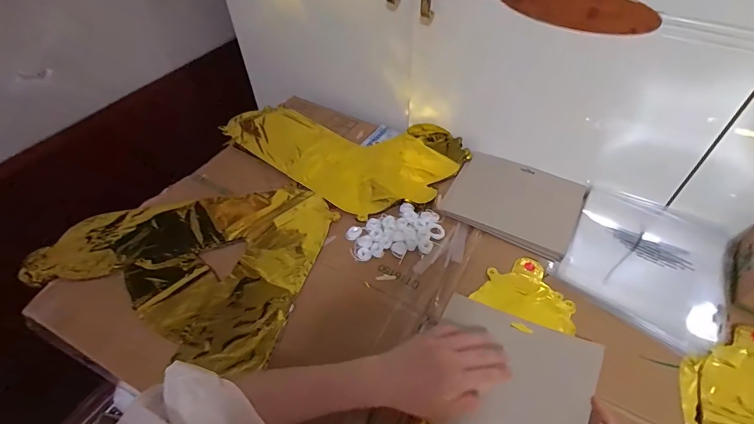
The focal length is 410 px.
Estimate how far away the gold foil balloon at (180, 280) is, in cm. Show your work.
Edges: (19, 270), (311, 268)
Actual size ≈ 41.7 cm
Size in pixels = √((311 − 19)² + (270 − 268)²) = 292 px
Distance from the camera = focal length × actual size / size in pixels = 410 × 41.7 / 292 = 58.6 cm
